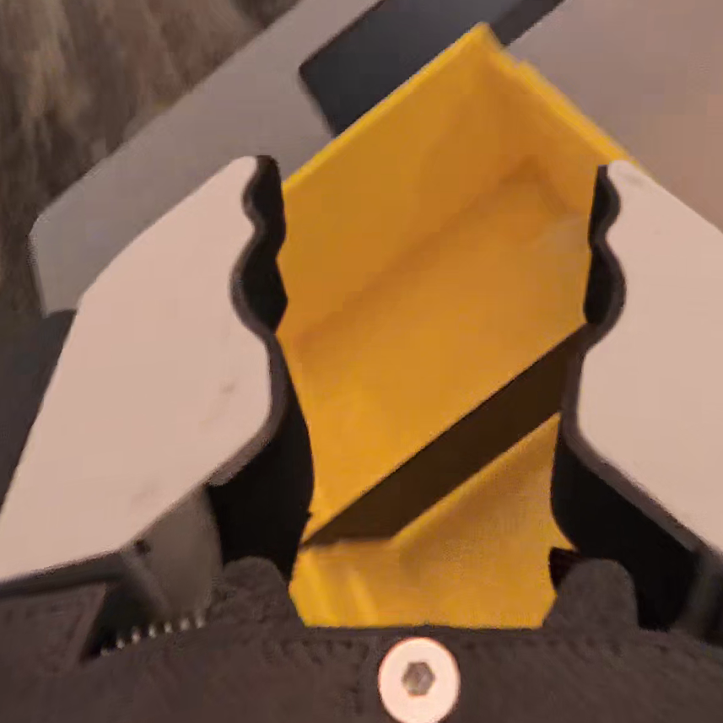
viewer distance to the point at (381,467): 38.7 centimeters
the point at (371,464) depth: 38.9 centimeters
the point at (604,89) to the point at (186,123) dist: 34.1 centimeters
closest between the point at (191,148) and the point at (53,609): the point at (53,609)
